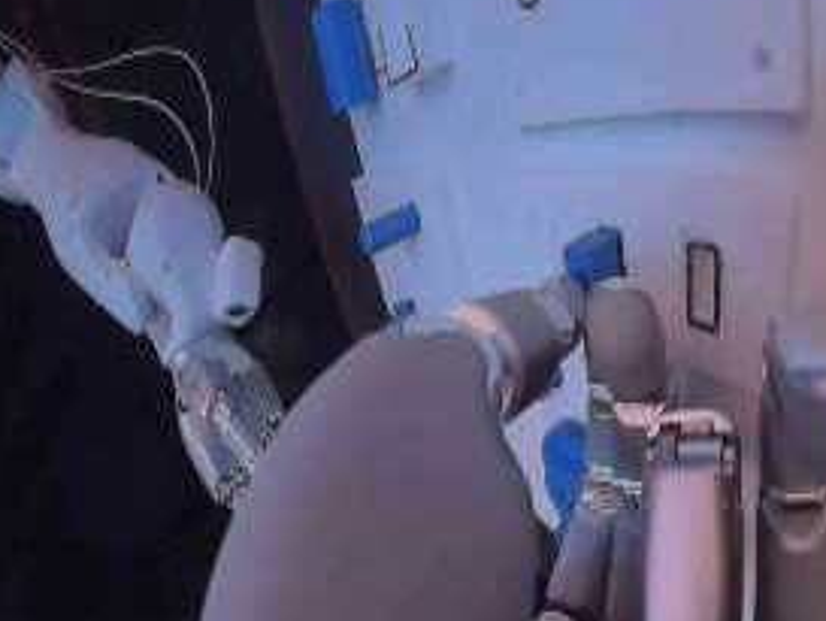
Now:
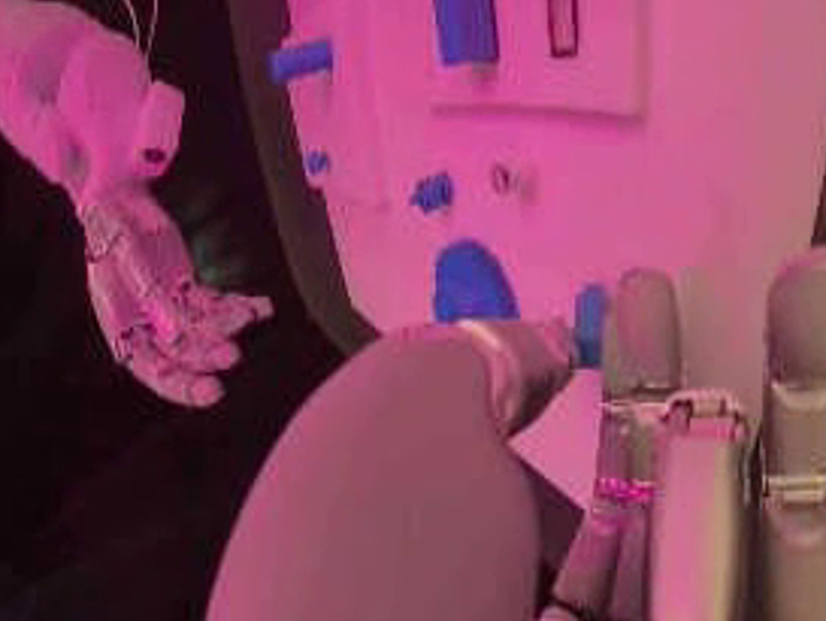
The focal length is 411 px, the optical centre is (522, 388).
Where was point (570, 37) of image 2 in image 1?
[710, 315]
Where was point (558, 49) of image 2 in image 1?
[696, 321]
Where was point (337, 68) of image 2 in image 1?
[424, 234]
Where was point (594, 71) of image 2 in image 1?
[734, 352]
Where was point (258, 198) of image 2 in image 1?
[327, 303]
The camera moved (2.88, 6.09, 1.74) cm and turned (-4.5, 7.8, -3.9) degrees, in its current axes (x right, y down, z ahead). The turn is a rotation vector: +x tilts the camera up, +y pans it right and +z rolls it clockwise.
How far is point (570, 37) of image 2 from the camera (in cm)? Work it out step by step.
In image 1: (710, 315)
Lens distortion: too large to triangulate
Estimated depth ~ 10.7 cm
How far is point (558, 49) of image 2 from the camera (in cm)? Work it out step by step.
In image 1: (696, 321)
Lens distortion: too large to triangulate
Estimated depth ~ 11.2 cm
